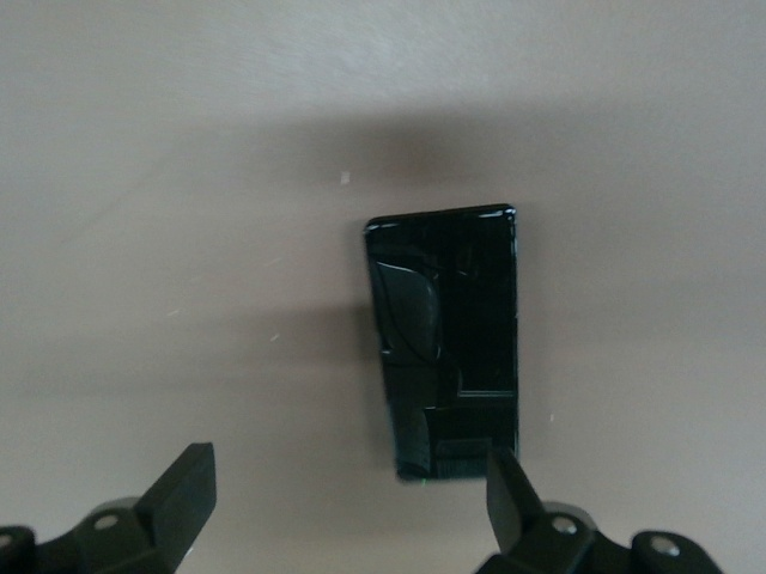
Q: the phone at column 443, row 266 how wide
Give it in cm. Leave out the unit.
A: 7.0
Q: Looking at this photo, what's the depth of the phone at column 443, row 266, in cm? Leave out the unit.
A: 22.4
